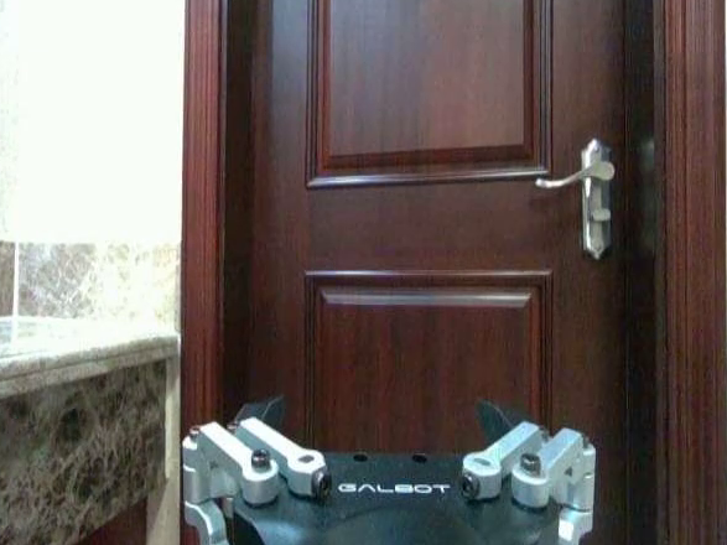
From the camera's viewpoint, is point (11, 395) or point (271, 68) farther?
point (271, 68)

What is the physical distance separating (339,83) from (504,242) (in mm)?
394

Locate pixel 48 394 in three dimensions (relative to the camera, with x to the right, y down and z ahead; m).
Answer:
(-0.406, 0.118, 0.512)

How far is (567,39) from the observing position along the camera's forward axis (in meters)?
0.72

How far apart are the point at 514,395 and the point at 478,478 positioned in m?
0.65

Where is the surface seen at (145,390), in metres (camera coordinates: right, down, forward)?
(-0.371, 0.151, 0.678)

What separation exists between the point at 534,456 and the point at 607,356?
66.1 cm

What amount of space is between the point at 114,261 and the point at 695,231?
3.142 ft

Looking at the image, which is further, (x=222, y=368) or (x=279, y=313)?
(x=279, y=313)

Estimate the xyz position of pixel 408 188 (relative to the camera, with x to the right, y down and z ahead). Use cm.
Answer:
(8.5, -11.9, 76.9)

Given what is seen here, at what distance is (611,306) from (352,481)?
27.53 inches

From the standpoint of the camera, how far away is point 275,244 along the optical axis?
81.7 centimetres

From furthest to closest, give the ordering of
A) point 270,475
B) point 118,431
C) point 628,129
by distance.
point 628,129
point 118,431
point 270,475

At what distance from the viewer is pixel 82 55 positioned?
812mm

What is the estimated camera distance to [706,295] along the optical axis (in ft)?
1.82

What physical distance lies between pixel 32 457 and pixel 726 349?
2.982 ft

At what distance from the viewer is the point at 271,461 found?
13.9cm

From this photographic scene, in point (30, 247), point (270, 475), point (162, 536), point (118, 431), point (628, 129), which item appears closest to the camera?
point (270, 475)

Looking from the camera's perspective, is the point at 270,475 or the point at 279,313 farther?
the point at 279,313

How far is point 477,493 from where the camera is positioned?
4.92 inches

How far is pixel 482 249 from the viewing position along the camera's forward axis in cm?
73.7

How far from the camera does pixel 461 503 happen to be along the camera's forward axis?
0.12m

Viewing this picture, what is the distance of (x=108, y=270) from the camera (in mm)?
760
